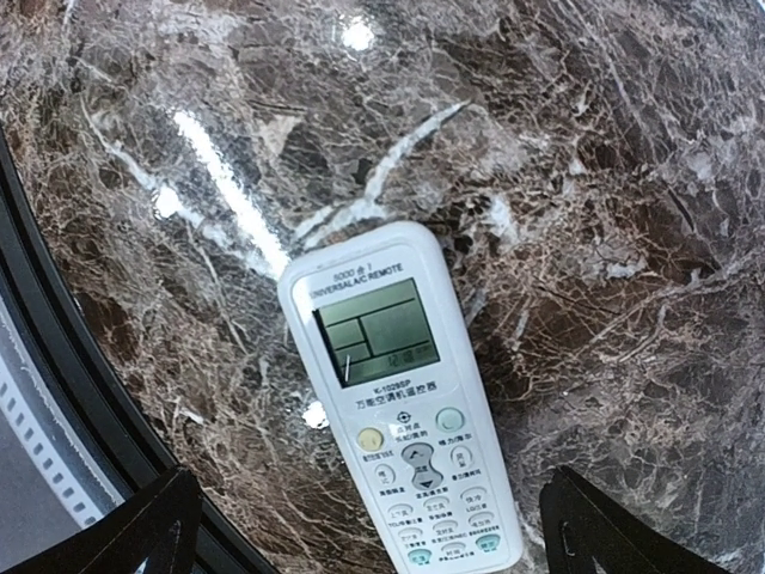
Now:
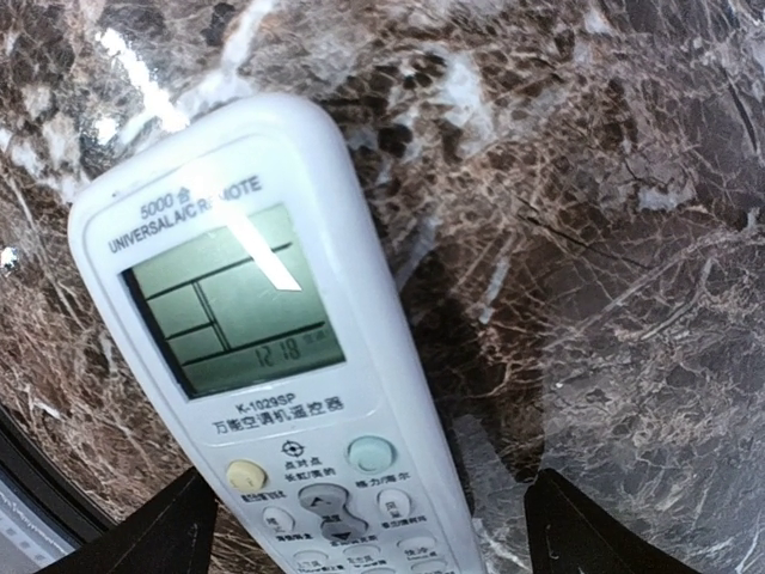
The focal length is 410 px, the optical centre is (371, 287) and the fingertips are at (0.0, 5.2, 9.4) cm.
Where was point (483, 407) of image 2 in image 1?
[516, 408]
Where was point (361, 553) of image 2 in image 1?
[436, 501]
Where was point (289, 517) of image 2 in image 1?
[392, 472]
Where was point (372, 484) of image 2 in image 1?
[448, 443]
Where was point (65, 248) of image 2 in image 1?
[242, 298]
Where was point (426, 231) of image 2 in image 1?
[480, 295]
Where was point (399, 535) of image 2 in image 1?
[463, 486]
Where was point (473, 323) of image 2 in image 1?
[508, 350]
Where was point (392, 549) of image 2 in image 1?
[457, 501]
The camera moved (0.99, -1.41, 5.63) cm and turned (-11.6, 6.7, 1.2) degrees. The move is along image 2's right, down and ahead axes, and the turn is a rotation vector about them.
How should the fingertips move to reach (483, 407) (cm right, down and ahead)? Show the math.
Same point in image 1: (516, 408)
Lens distortion: small
Corrected for the turn = (516, 408) rotated by (11.6, -6.7, -1.2) degrees = (461, 317)
Parallax in y = 317 - 407 = -90 px
Pixels from centre = 317 - 287 = 30 px
Depth = (focal length × move down - pixels from centre × move ahead) / parallax = (410 × (-1.41) - 30 × 5.63) / (-90) = (-578.1 - 168.9) / (-90) = -747 / (-90) = 8.3 cm
Right of the camera ≈ 2.4 cm
Down from the camera ≈ 2.5 cm
Offset = (right, down, depth) - fingertips = (2.4, 2.5, 8.3) - (0.0, 5.2, 9.4) = (2.4, -2.7, -1.1) cm
Is that point where the fingertips would close? no
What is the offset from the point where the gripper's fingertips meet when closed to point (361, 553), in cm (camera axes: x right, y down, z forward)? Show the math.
Same point in image 1: (436, 501)
Lens distortion: significant, but it mostly cancels in the depth
Corrected for the turn = (436, 501) rotated by (11.6, -6.7, -1.2) degrees = (388, 402)
Parallax in y = 402 - 553 = -151 px
Pixels from centre = 402 - 287 = 115 px
Depth = (focal length × move down - pixels from centre × move ahead) / parallax = (410 × (-1.41) - 115 × 5.63) / (-151) = (-578.1 - 647.45) / (-151) = -1225.55 / (-151) = 8.1 cm
Right of the camera ≈ -0.2 cm
Down from the camera ≈ 6.1 cm
Offset = (right, down, depth) - fingertips = (-0.2, 6.1, 8.1) - (0.0, 5.2, 9.4) = (-0.2, 0.9, -1.3) cm
Is that point where the fingertips would close? yes
